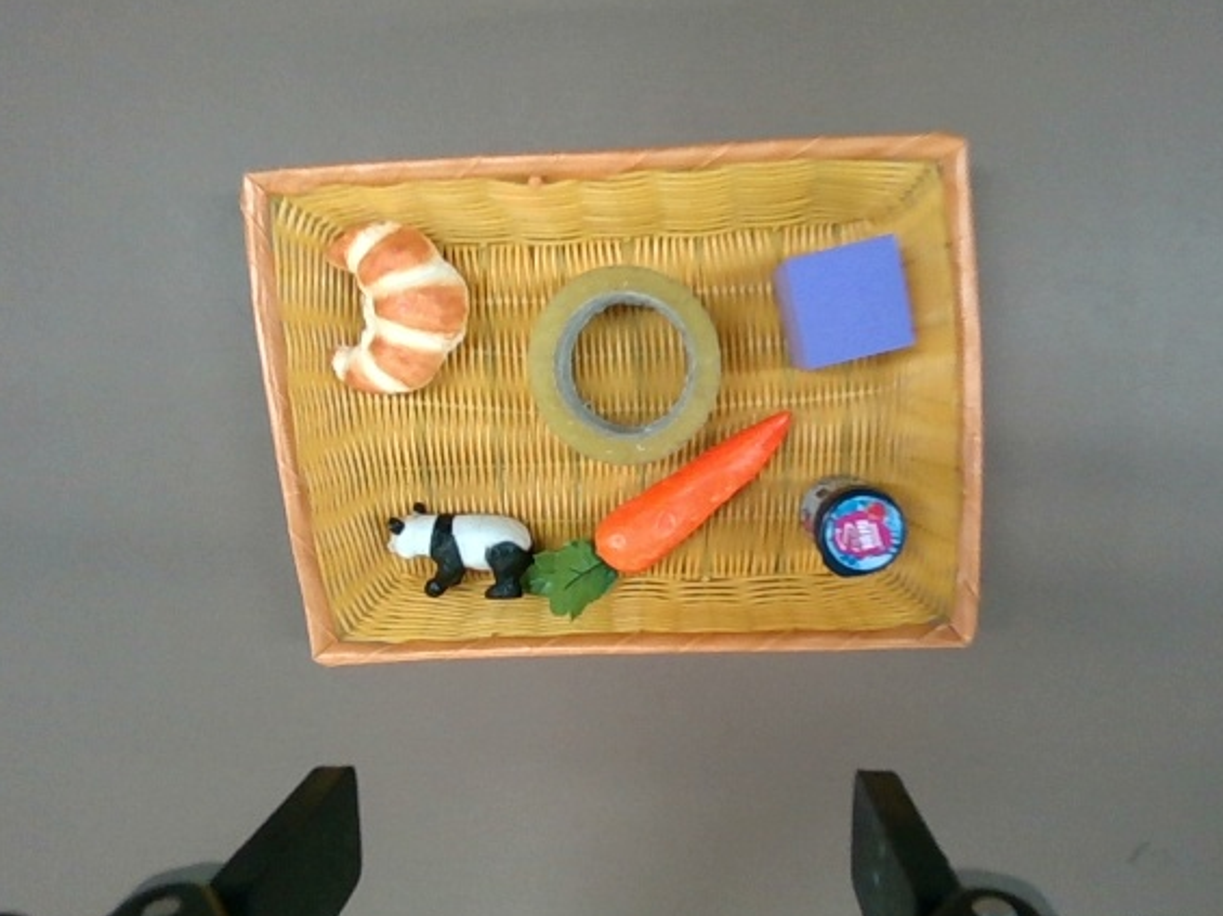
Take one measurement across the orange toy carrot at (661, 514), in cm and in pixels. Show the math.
Physical size ≈ 17.8 cm
Edge pixels: (543, 595), (787, 430)
Size in the image = √((787 - 543)² + (595 - 430)²) = 295 px
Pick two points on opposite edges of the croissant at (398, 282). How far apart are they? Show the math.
Physical size ≈ 9.5 cm
Edge pixels: (396, 223), (403, 390)
Size in the image = √((403 - 396)² + (390 - 223)²) = 167 px
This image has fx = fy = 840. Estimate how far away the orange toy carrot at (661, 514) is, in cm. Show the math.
Distance from the camera = focal length × physical size / size in the image = 840 × 17.8 / 295 = 50.7 cm
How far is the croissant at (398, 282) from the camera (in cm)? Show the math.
Distance from the camera = focal length × physical size / size in the image = 840 × 9.5 / 167 = 47.8 cm
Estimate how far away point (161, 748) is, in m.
0.58
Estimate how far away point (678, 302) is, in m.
0.47
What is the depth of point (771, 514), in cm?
53.7
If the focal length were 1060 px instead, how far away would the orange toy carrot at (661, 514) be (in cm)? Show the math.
Distance from the camera = focal length × physical size / size in the image = 1060 × 17.8 / 295 = 64.0 cm
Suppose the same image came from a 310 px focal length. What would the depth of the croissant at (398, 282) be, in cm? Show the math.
Distance from the camera = focal length × physical size / size in the image = 310 × 9.5 / 167 = 17.6 cm
